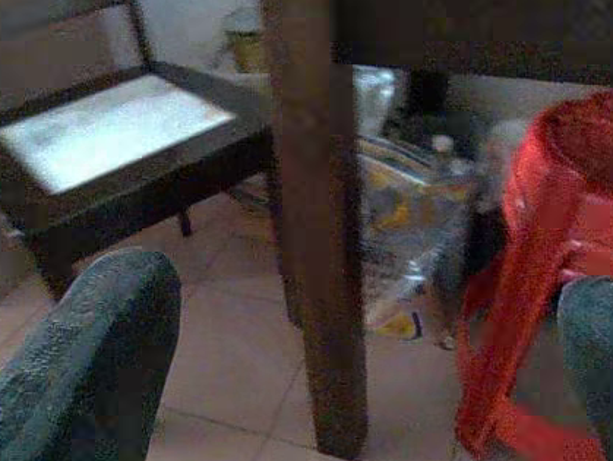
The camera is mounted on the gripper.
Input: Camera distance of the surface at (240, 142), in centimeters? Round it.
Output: 78
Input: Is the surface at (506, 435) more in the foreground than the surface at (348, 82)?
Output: Nope.
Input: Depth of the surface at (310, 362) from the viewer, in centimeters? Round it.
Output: 74
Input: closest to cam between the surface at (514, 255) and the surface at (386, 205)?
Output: surface at (514, 255)
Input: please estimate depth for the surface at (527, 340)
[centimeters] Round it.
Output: 67
